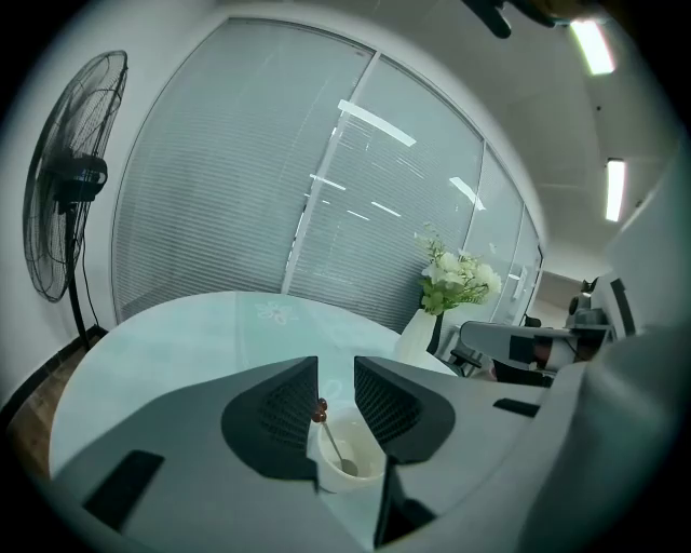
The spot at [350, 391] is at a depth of 31.3 centimetres.
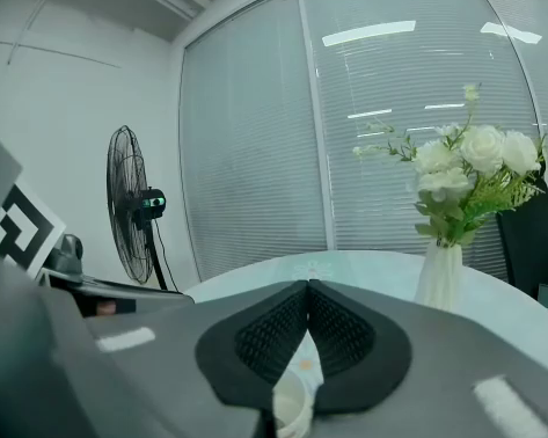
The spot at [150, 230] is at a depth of 90.5 centimetres.
